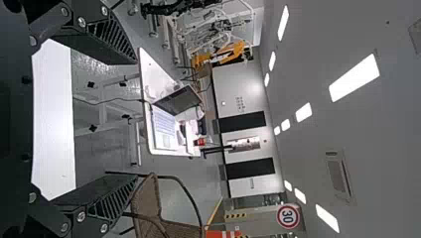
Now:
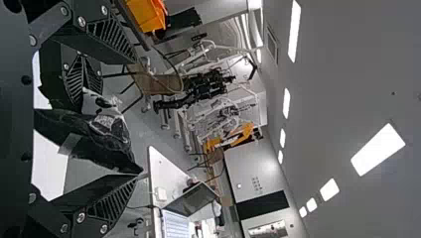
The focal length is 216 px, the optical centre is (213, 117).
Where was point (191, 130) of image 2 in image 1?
[180, 42]
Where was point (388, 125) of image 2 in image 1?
[371, 55]
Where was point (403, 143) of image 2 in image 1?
[378, 74]
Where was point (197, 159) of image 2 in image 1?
[185, 72]
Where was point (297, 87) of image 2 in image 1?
[297, 6]
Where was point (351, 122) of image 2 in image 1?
[340, 50]
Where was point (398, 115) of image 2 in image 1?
[383, 47]
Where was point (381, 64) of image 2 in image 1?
out of view
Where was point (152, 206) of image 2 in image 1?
[143, 101]
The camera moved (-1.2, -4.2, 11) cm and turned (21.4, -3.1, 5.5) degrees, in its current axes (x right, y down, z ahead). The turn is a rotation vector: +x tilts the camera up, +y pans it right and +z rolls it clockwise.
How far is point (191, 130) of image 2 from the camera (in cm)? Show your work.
In image 1: (180, 42)
Lens distortion: small
Corrected for the turn = (180, 42) rotated by (-21.4, 3.1, -5.5) degrees = (191, 128)
Disparity in y = 128 − 130 = -2 px, too small to triangulate
Depth ≈ 531.7 cm
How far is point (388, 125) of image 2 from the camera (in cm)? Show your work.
In image 1: (371, 55)
Lens distortion: small
Corrected for the turn = (371, 55) rotated by (-21.4, 3.1, -5.5) degrees = (379, 121)
Disparity in x = 379 − 388 = -9 px, too small to triangulate
Depth ≈ 224.6 cm
